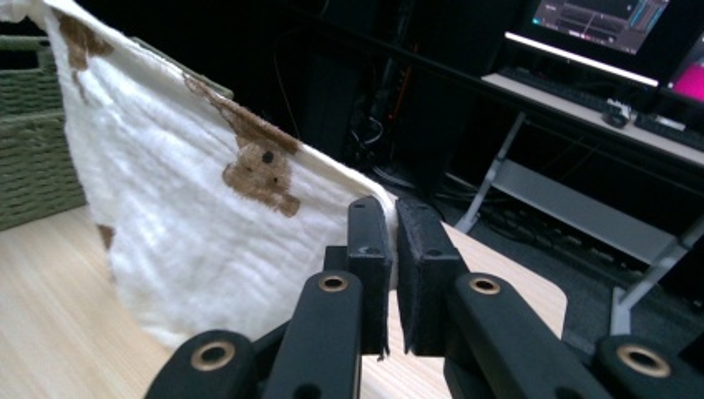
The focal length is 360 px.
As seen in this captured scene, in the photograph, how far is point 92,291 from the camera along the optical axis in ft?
1.150

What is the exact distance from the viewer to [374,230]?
86 millimetres

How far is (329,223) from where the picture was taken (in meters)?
0.148

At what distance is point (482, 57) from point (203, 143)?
1.517m

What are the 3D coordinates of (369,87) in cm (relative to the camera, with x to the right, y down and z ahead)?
(8.4, -52.5, 169.3)

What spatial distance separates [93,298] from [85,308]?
12mm

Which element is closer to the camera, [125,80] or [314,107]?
[125,80]

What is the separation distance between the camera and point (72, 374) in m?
0.288

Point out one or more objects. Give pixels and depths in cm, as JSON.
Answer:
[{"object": "cloth", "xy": [200, 216], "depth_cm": 17.9}]

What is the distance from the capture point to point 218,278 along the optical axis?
17.7cm

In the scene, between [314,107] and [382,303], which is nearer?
[382,303]

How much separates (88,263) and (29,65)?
0.376 metres

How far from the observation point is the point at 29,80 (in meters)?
0.532

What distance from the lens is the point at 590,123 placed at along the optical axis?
1.023 m

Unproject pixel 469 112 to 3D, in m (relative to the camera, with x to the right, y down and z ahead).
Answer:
(0.484, -0.358, 1.484)

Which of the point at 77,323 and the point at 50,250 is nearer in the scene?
the point at 77,323

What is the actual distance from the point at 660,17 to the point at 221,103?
66.39 inches

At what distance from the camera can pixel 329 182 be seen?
0.462 feet
